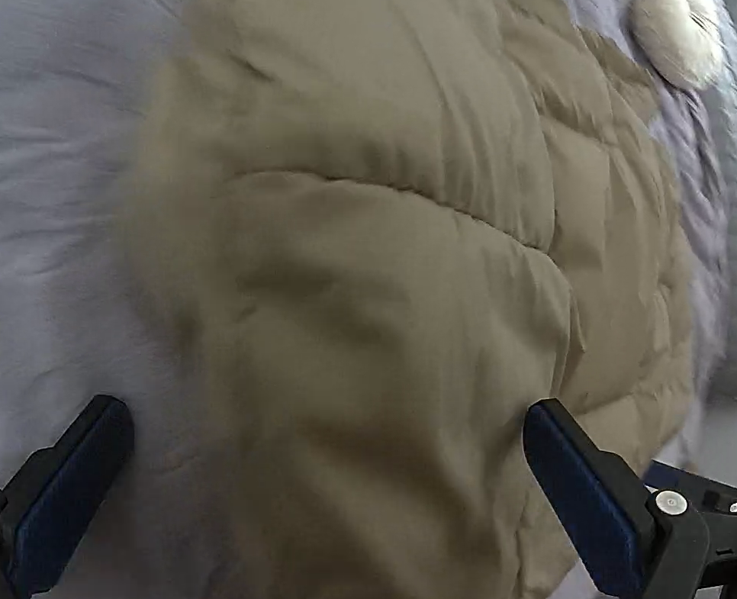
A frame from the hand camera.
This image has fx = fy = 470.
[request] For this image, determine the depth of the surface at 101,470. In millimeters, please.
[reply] 88 millimeters
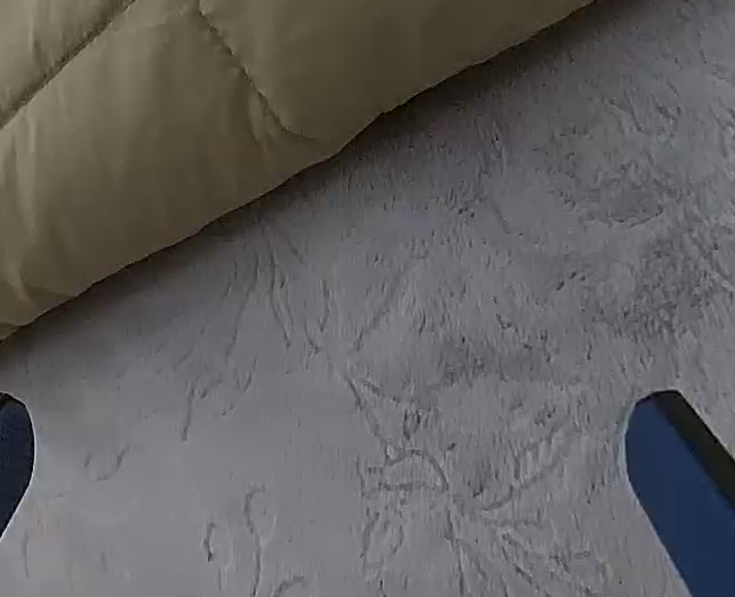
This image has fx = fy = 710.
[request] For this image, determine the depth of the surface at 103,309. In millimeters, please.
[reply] 220 millimeters
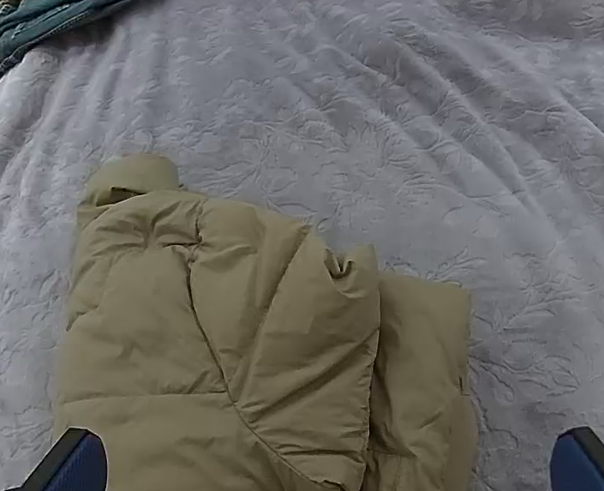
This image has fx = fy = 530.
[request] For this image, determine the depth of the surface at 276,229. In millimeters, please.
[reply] 365 millimeters
